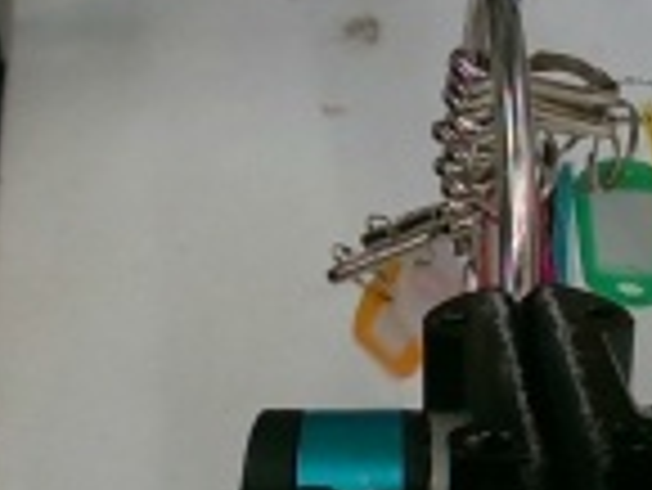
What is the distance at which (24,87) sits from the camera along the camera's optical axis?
498mm

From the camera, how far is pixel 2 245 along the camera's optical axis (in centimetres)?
41.2

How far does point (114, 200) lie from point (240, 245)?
7.0 cm

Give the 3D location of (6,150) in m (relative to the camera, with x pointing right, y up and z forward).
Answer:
(-0.143, 0.041, 0.464)

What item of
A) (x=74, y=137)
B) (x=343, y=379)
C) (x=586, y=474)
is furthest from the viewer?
(x=74, y=137)

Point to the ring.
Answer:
(501,137)

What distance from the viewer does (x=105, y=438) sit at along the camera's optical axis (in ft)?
1.067

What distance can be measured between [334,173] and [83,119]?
13.9 centimetres

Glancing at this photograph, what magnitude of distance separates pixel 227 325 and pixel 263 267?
29mm

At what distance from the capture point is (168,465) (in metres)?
0.310

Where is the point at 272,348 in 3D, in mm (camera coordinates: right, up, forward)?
(-18, -36, 333)

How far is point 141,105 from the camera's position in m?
0.461

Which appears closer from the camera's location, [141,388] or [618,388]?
[618,388]

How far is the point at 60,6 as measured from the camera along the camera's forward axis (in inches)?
21.65

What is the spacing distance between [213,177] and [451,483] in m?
0.337

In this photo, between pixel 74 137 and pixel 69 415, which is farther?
pixel 74 137

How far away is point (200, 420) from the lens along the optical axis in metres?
0.319

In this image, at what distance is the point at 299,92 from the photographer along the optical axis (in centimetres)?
43.7
